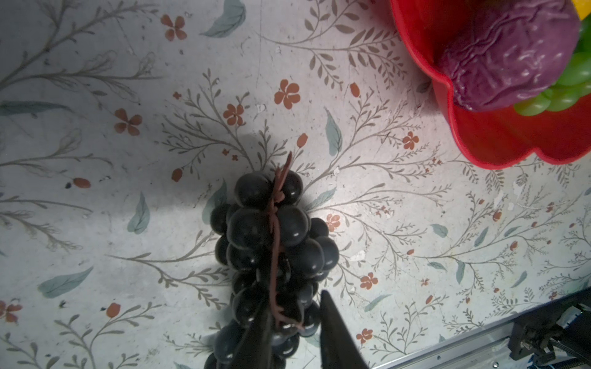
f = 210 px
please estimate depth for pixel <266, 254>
about 0.100 m
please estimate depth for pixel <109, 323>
about 0.143 m
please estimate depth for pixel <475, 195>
about 0.201 m
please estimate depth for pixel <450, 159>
about 0.182 m
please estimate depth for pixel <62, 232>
about 0.122 m
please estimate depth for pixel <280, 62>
about 0.128 m
